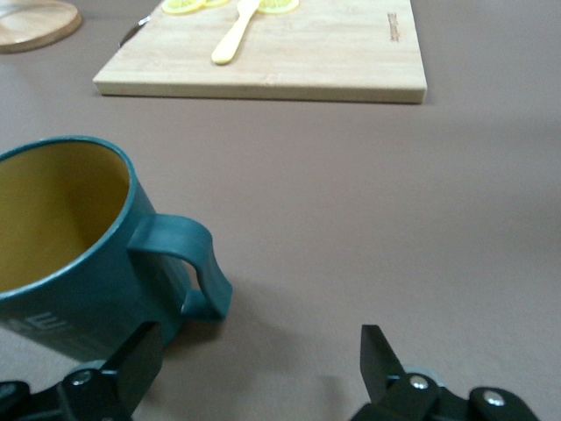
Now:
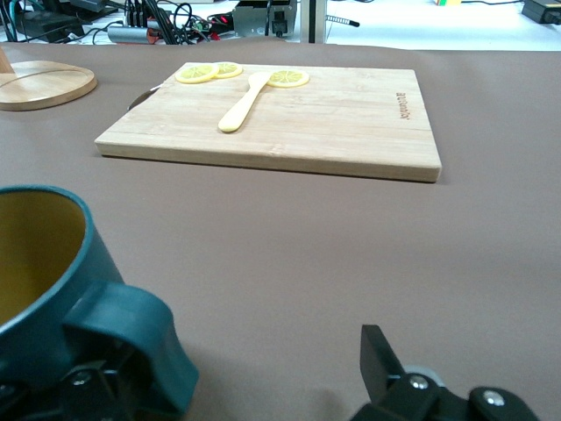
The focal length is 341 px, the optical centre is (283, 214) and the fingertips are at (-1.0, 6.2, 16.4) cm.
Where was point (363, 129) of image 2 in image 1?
[353, 54]
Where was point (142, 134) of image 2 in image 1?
[138, 71]
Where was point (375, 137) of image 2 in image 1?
[365, 61]
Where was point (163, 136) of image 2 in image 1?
[159, 72]
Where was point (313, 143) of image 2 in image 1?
[304, 71]
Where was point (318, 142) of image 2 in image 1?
[310, 69]
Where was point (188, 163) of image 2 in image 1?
[185, 98]
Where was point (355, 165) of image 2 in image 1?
[345, 90]
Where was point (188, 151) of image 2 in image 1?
[184, 85]
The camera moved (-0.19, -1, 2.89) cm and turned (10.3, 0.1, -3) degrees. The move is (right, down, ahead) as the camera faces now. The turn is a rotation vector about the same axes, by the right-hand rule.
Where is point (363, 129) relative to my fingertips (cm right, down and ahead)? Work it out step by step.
Match in image 1: (353, 54)
Lens distortion: small
Without the rotation = (353, 54) rotated by (-10.3, -0.1, 3) degrees = (354, 127)
Disparity in x = 354 − 363 = -9 px, too small to triangulate
Depth ≈ 33.6 cm
Right of the camera = (x − centre x) × depth / focal length = (363 − 283) × 33.6 / 341 = 7.9 cm
Down from the camera = (y − centre y) × depth / focal length = (129 − 214) × 33.6 / 341 = -8.4 cm
From the fingertips = (right, down, depth) − fingertips = (7.9, -8.4, 33.6) − (-1.0, 6.2, 16.4) = (8.9, -14.6, 17.2) cm
If I closed now, would that point be between the fingertips? no
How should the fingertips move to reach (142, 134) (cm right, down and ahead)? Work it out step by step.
Match in image 1: (138, 71)
Lens distortion: small
Without the rotation = (138, 71) rotated by (-10.3, -0.1, 3) degrees = (151, 132)
Disparity in x = 151 − 142 = 9 px, too small to triangulate
Depth ≈ 34.1 cm
Right of the camera = (x − centre x) × depth / focal length = (142 − 283) × 34.1 / 341 = -14.1 cm
Down from the camera = (y − centre y) × depth / focal length = (134 − 214) × 34.1 / 341 = -8.0 cm
From the fingertips = (right, down, depth) − fingertips = (-14.1, -8.0, 34.1) − (-1.0, 6.2, 16.4) = (-13.1, -14.2, 17.7) cm
If I closed now, would that point be between the fingertips? no
